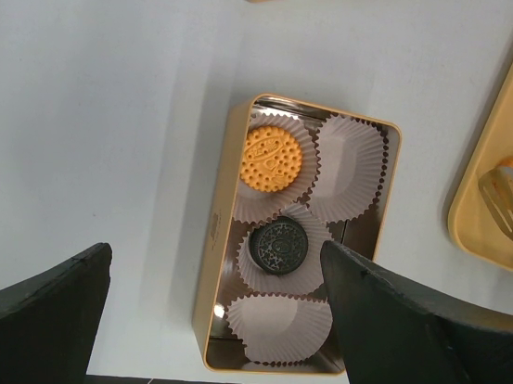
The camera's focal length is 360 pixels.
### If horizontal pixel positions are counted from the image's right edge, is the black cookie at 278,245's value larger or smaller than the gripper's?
smaller

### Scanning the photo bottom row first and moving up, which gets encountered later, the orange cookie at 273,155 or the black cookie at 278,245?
the orange cookie

